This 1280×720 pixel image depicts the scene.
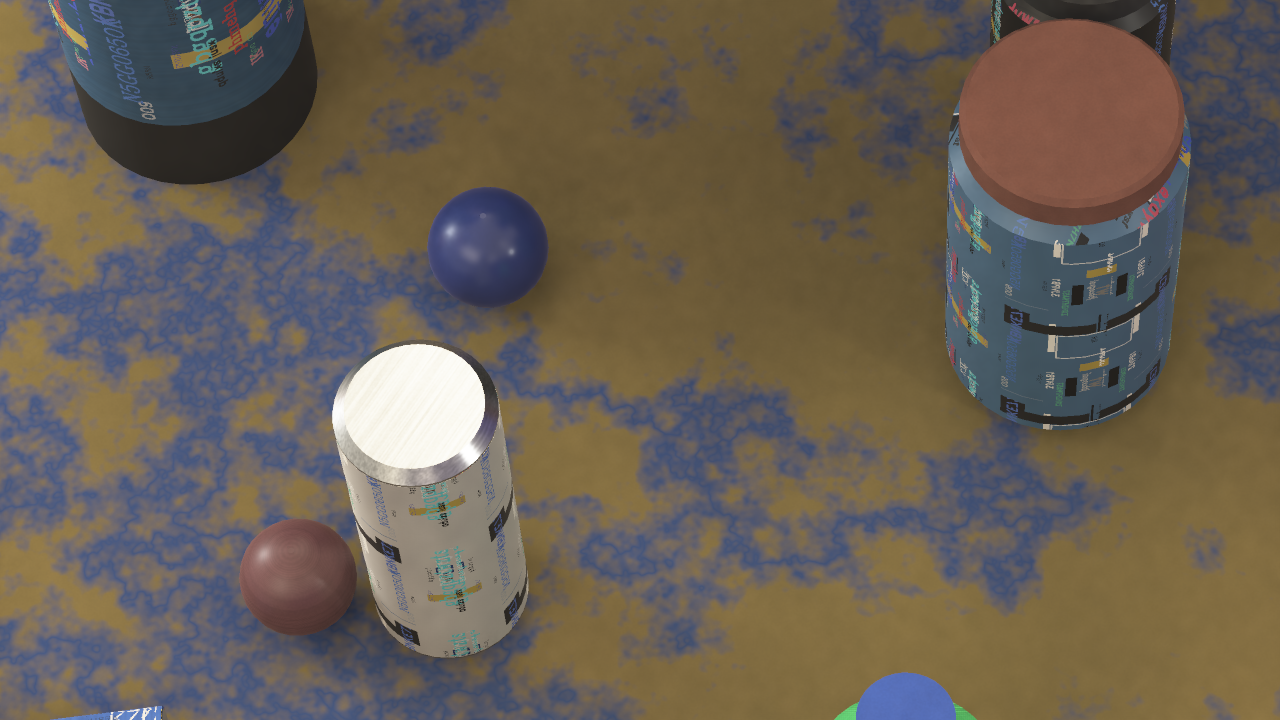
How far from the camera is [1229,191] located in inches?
60.51

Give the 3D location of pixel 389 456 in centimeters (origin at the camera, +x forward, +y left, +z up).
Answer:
(134.9, 7.9, -3.0)

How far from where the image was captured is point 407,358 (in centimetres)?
136.6

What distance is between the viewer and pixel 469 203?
1503 mm

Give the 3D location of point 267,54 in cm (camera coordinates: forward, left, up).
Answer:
(151.7, 13.2, 10.8)

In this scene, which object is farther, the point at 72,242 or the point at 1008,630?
the point at 72,242

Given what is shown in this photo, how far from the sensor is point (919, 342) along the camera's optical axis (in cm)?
151.3

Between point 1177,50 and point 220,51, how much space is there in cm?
35.0

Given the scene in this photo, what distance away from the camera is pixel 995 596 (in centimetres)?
146.3

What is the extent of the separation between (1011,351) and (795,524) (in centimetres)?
9.9

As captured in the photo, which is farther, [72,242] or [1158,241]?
[72,242]

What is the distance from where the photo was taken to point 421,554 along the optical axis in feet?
4.559

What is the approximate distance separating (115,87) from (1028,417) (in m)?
0.341

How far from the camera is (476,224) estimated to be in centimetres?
149.7

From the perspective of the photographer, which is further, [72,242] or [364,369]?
[72,242]

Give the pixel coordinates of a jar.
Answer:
[1064, 223]

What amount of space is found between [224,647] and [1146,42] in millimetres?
374

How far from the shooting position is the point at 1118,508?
4.845 feet
